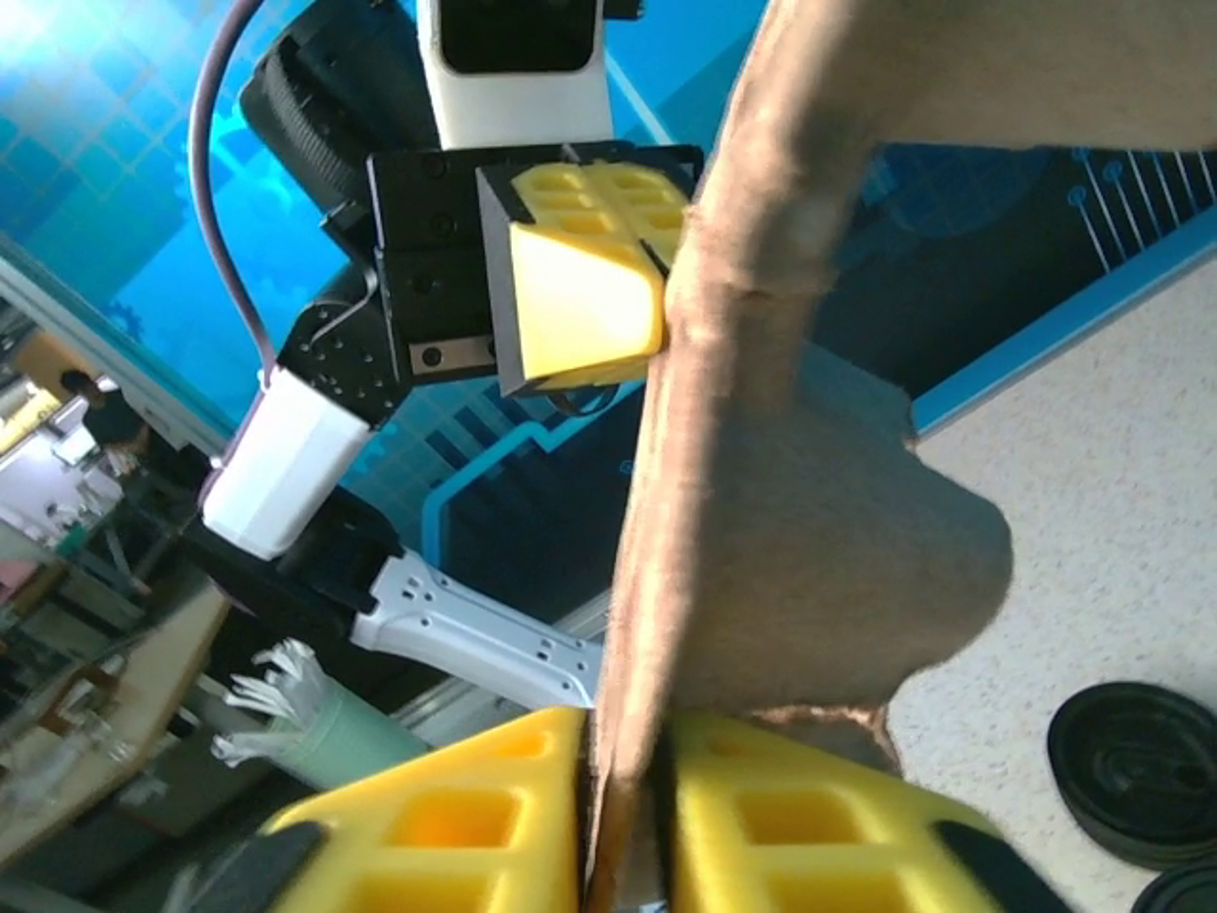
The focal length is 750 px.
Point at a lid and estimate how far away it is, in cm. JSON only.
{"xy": [1130, 742], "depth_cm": 41.8}
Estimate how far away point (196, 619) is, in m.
2.127
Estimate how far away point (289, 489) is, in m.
0.421
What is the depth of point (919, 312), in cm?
76.9
